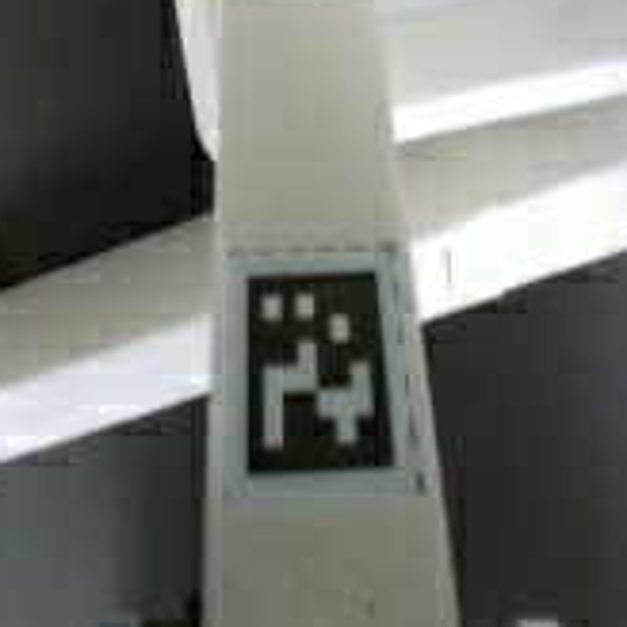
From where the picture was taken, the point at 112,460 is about 268 millimeters away.
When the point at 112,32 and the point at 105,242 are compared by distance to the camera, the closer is the point at 112,32.
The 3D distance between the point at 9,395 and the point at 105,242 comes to 44 millimeters.
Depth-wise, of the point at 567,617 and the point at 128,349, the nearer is the point at 128,349.
